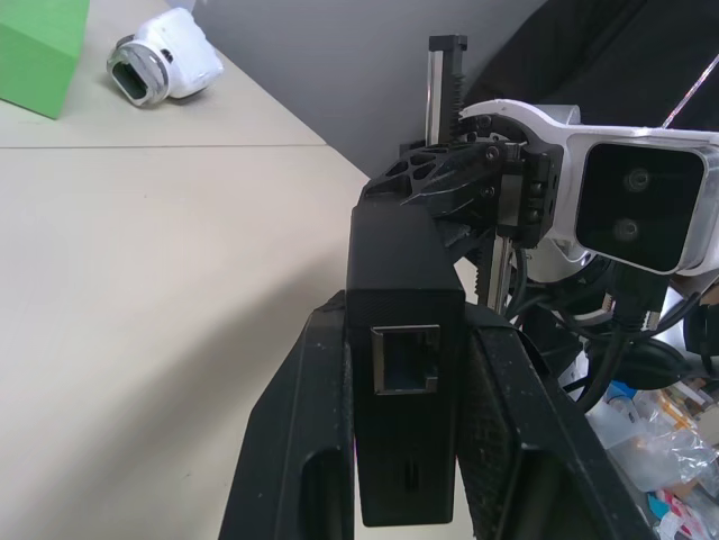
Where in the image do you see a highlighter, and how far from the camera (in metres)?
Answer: not in view
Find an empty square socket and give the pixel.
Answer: (402, 357)
